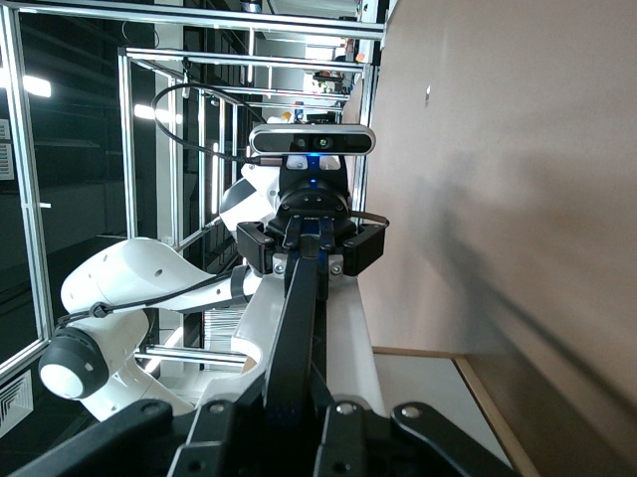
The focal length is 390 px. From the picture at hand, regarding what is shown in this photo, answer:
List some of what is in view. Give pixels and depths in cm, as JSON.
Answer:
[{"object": "handle", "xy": [299, 318], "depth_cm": 16.9}]

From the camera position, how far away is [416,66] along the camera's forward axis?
69.6cm

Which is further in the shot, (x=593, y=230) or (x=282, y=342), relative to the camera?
(x=593, y=230)

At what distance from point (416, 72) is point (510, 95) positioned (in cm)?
41.2

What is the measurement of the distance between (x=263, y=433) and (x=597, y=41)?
26.7 centimetres

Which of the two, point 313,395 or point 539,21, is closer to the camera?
point 313,395

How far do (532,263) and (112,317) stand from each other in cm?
48.5

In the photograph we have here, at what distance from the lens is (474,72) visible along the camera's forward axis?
0.410 m

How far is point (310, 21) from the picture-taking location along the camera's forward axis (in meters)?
1.179

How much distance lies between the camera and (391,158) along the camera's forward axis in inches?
34.90

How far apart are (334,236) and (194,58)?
72.43 inches

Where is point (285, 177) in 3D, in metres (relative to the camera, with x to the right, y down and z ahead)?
(-0.030, -0.053, 0.327)

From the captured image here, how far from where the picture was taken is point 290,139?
31.0 cm

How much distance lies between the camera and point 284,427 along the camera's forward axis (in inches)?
4.82

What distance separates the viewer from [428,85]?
0.601 meters

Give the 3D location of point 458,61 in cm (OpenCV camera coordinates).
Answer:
(16.7, -21.8, 46.6)

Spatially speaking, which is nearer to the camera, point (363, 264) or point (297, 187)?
point (363, 264)

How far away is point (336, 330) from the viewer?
0.713 feet
